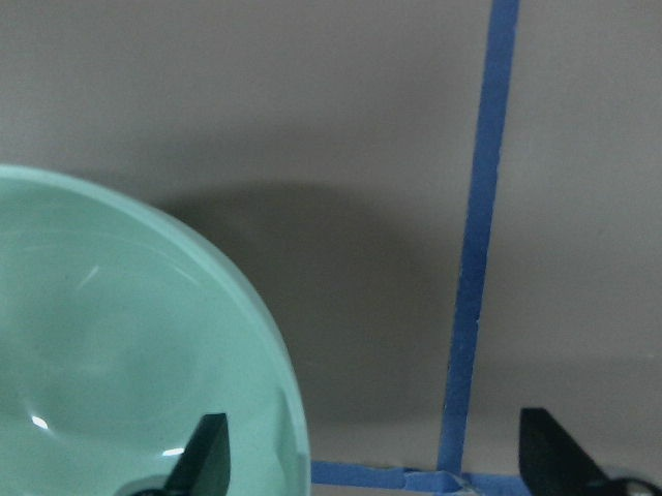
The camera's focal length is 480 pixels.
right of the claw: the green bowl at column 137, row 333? nope
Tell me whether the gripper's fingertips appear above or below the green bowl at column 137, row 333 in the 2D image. The gripper's fingertips appear below the green bowl at column 137, row 333 in the 2D image.
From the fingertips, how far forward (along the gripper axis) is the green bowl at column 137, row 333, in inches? About 0.9 in along the axis.
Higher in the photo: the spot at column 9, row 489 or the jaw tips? The jaw tips are higher in the photo.
